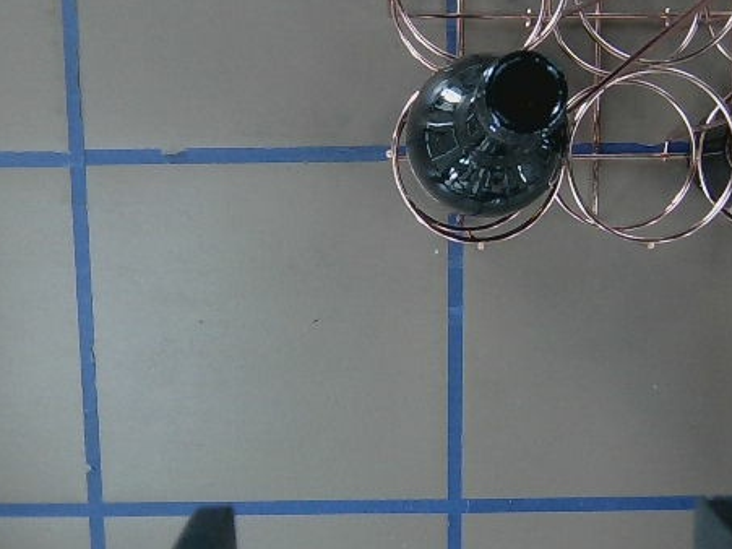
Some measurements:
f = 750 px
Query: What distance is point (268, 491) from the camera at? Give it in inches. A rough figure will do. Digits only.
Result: 21
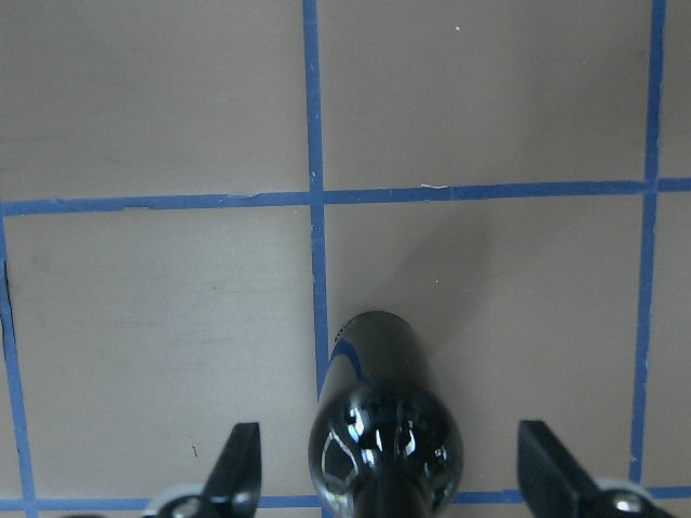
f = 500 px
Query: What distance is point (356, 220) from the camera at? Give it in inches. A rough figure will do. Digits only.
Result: 14
